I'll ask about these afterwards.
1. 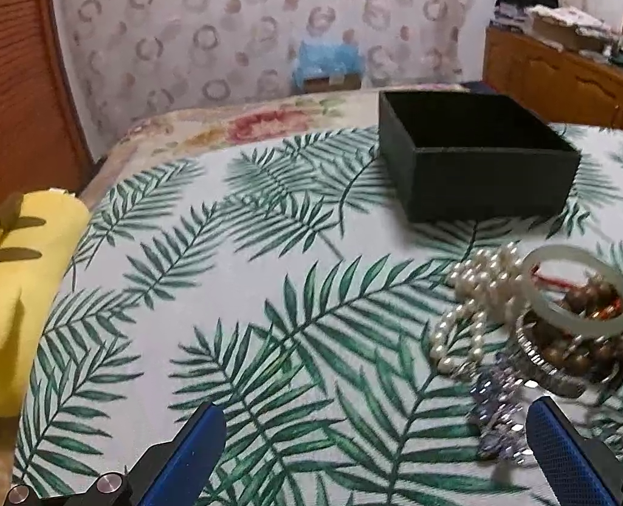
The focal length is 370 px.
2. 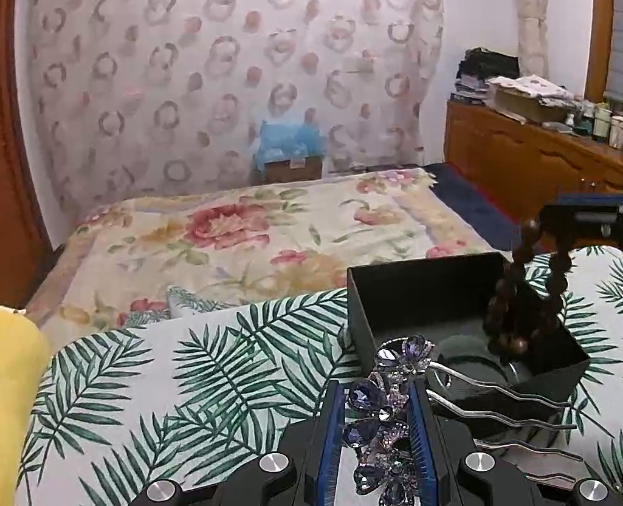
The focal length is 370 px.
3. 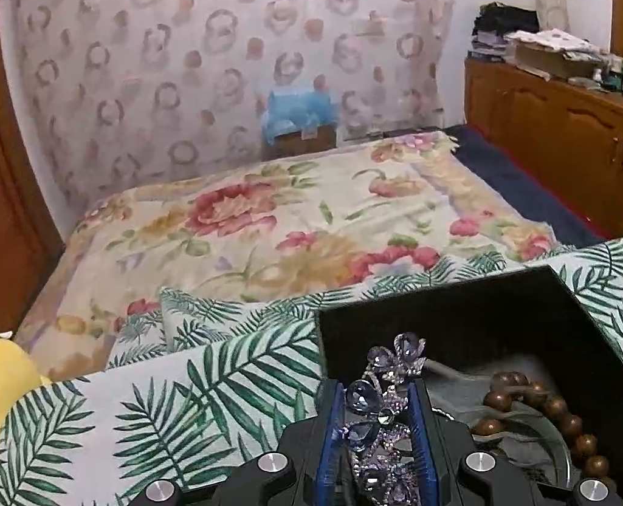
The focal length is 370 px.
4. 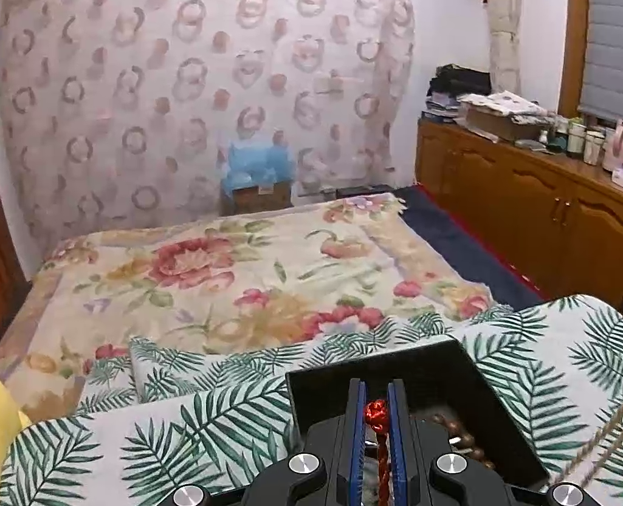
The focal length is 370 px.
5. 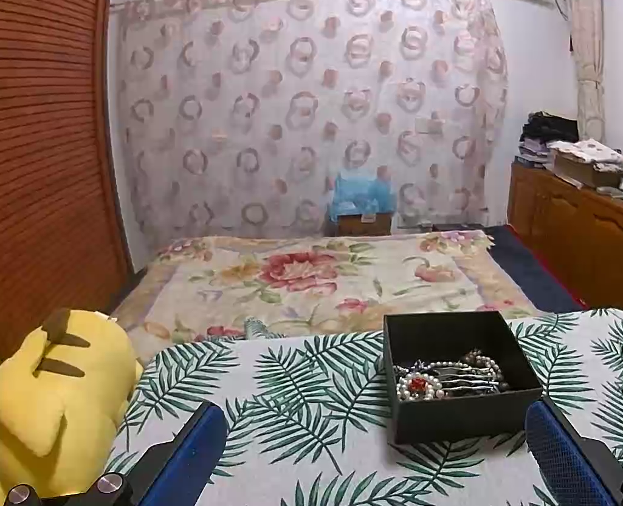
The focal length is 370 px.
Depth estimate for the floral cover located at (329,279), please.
approximately 1.223 metres
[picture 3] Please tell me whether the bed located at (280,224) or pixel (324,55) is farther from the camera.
pixel (324,55)
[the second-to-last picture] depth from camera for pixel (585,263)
approximately 1.153 metres
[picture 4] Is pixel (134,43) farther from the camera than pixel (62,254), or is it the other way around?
pixel (134,43)
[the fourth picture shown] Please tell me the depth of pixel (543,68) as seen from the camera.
approximately 1.579 metres
